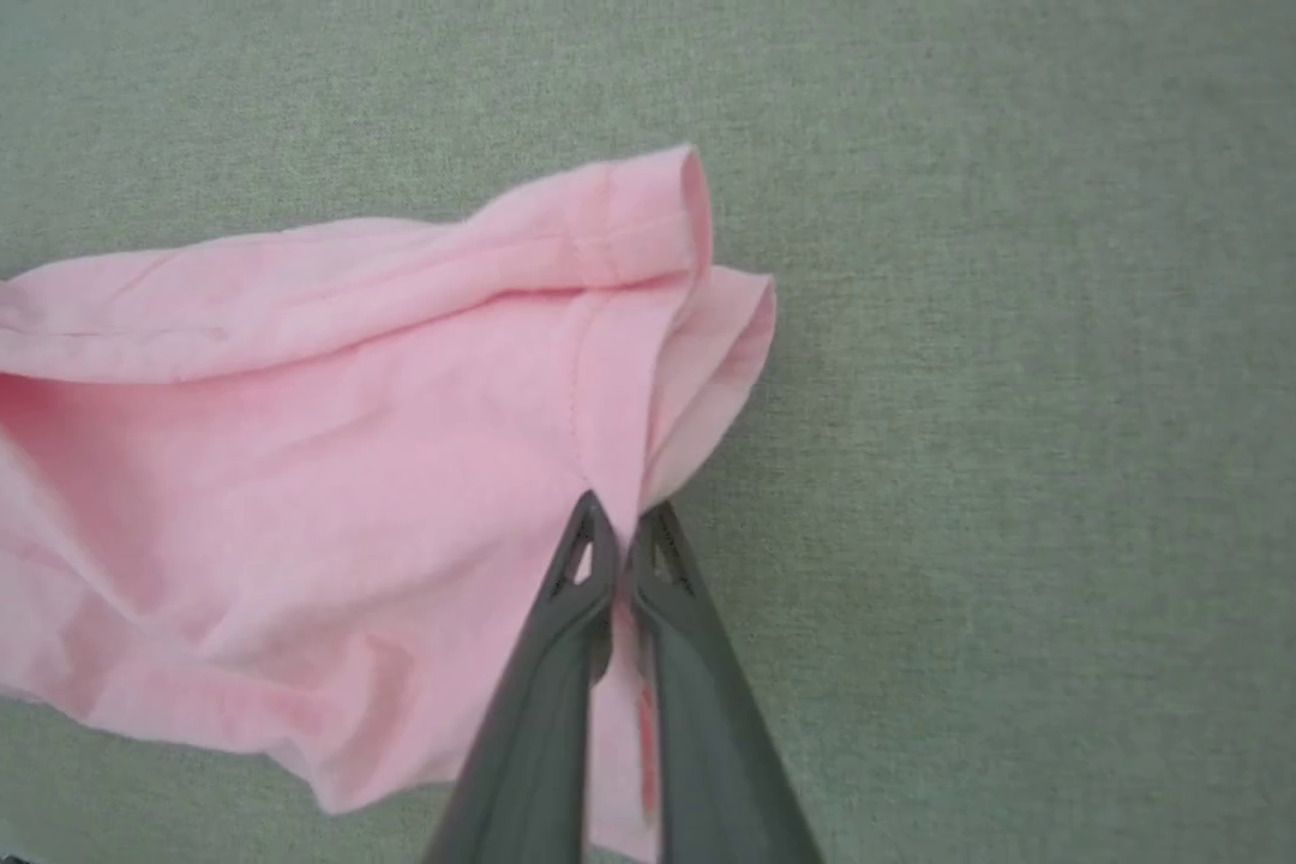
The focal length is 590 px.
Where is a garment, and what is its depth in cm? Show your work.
Pixel: (281, 480)
Endpoints: (282, 232), (364, 802)
Size in the image = √((364 − 282)² + (802 − 232)²) = 576 px
Physical size ≈ 15.8 cm
Depth = focal length × physical size ÷ size in the image = 590 × 15.8 ÷ 576 = 16.2 cm
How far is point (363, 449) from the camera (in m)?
0.149
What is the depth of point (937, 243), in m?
0.148
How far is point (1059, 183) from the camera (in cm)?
14.6
